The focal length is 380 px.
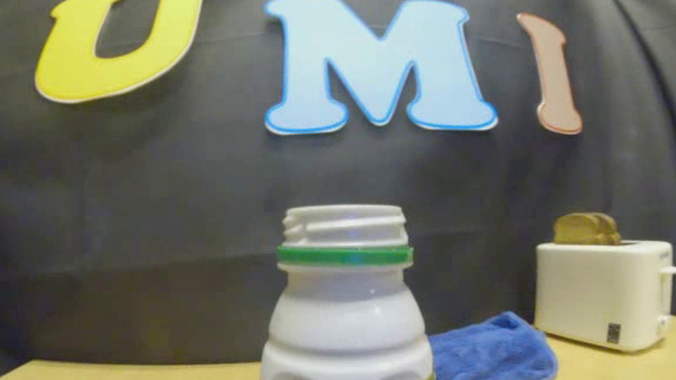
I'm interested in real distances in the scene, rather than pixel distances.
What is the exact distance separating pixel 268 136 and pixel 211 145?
0.079 meters

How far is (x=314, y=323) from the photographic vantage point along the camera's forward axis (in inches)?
3.40

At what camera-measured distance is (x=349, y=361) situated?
8.1cm

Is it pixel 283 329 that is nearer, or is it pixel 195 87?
pixel 283 329

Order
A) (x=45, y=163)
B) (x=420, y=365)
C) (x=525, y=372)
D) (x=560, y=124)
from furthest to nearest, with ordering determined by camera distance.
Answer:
1. (x=560, y=124)
2. (x=45, y=163)
3. (x=525, y=372)
4. (x=420, y=365)

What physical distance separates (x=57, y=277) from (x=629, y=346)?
0.805 meters

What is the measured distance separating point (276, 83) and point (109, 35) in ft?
1.026

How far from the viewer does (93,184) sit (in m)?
0.454

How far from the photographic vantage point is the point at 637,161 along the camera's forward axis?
644mm

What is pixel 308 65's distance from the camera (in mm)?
524

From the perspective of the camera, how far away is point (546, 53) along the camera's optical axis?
62.5cm

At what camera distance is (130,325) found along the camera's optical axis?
0.440 m

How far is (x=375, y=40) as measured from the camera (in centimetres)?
54.9

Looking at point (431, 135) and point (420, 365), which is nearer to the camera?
point (420, 365)

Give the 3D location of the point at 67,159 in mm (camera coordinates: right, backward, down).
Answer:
(-400, -451, -70)

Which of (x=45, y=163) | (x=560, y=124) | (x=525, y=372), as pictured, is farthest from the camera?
(x=560, y=124)

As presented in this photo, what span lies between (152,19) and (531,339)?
0.759 meters

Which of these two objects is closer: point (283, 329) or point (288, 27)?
point (283, 329)

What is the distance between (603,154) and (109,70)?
90.8 cm

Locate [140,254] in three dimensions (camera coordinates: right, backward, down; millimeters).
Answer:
(-272, -455, 91)

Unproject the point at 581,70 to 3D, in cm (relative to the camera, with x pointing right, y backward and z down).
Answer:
(51.2, -64.2, -31.8)

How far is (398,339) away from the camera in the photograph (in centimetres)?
8.6

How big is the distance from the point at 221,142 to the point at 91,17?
15.50 inches
